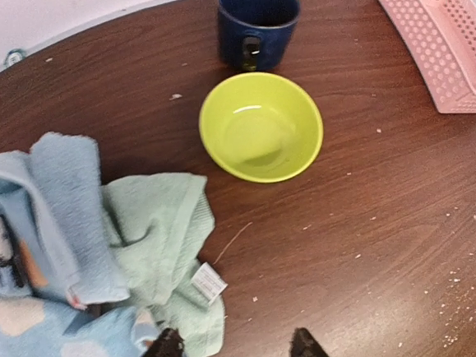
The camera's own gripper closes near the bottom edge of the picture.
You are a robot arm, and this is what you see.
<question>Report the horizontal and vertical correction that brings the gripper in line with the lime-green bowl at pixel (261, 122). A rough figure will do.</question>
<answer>3 cm to the right and 4 cm up</answer>
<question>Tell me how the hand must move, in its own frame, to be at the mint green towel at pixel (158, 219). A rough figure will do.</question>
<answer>7 cm to the left, 3 cm down and 15 cm forward</answer>
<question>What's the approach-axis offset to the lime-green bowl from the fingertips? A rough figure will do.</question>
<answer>23 cm</answer>
